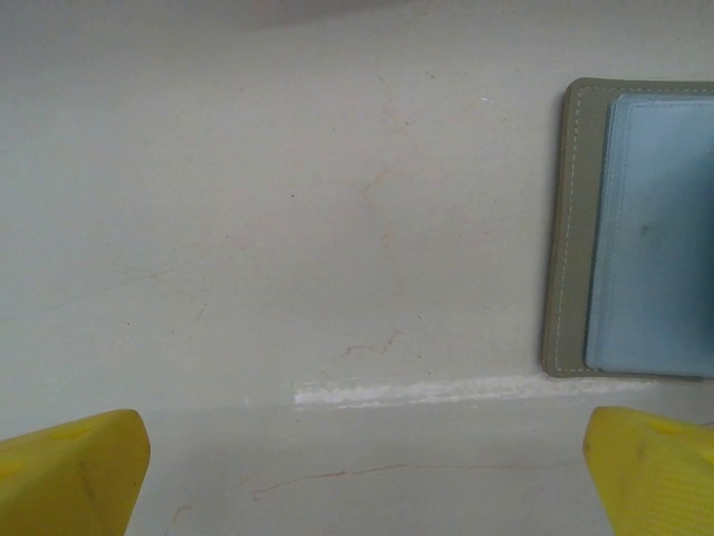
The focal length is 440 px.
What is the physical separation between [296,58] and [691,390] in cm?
19.0

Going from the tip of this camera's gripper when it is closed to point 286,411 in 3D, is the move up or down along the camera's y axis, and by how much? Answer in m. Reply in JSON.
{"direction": "down", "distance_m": 0.021}

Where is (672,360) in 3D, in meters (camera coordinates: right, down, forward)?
(0.115, 0.034, 0.159)

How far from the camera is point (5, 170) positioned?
0.528 ft

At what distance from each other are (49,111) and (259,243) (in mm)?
90

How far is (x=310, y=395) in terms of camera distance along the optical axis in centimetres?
16.9

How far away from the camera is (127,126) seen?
0.517 ft

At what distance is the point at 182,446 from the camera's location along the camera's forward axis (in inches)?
6.83

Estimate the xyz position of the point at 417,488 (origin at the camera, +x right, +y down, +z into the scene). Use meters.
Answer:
(0.024, 0.088, 0.173)

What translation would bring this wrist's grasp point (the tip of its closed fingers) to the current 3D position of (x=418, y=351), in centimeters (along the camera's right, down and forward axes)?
(2.2, -0.3, 7.2)

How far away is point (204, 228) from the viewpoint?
16.2 centimetres

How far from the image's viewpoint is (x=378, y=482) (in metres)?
0.173

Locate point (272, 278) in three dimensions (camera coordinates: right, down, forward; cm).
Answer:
(-3.1, 0.4, 16.3)

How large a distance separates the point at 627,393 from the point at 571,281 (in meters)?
0.050

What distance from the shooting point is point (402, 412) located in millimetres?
169

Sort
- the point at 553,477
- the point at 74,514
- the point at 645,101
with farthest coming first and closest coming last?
1. the point at 553,477
2. the point at 645,101
3. the point at 74,514

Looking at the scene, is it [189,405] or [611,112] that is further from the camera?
[189,405]

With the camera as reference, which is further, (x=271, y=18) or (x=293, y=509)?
(x=293, y=509)

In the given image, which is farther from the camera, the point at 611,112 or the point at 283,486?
the point at 283,486

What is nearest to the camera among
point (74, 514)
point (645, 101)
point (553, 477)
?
point (74, 514)

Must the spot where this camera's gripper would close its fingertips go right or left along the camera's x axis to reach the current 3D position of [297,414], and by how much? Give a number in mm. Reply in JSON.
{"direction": "left", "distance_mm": 25}

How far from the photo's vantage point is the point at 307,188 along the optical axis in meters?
0.158

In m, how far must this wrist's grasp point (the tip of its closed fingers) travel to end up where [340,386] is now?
0.076

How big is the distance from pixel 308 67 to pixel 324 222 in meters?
0.054

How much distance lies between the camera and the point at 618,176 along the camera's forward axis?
15.2cm

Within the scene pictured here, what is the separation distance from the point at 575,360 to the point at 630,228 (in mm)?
51
